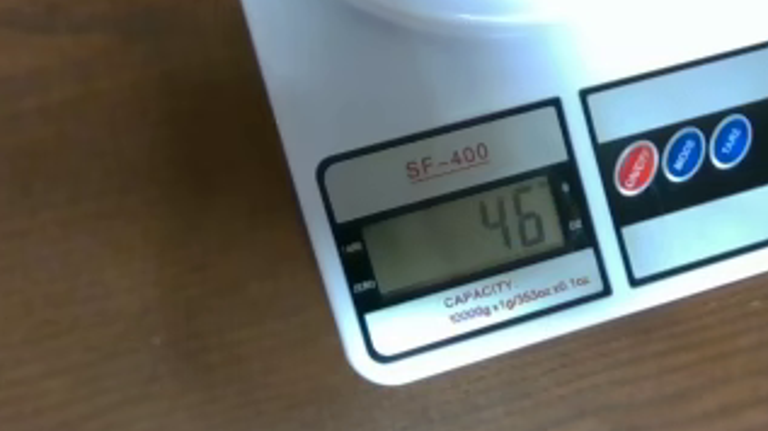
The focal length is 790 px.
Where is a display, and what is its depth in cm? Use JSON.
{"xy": [478, 231], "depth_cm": 20.8}
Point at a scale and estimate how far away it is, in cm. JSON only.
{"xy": [558, 117], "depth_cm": 21.0}
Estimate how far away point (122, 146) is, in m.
0.216
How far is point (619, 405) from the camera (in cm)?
22.7
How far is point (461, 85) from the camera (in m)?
0.206
